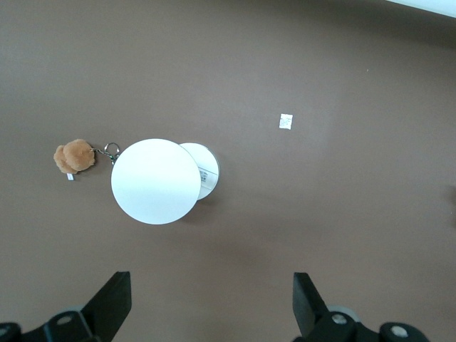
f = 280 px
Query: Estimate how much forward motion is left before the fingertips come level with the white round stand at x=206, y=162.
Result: 390 millimetres.
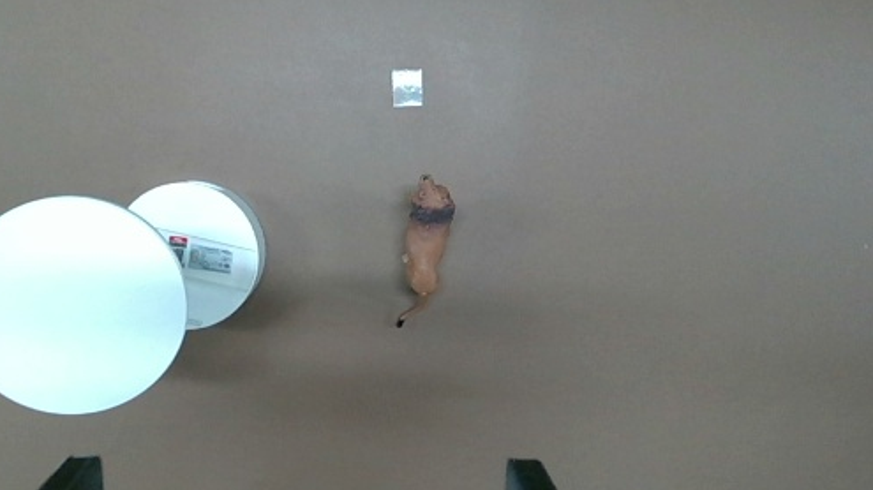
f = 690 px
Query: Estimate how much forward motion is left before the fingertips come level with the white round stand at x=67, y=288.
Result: 190 millimetres.
